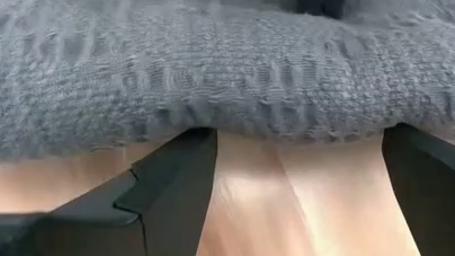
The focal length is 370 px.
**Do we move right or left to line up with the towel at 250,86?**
Left.

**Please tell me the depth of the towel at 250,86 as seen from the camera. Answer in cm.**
9.1 cm.

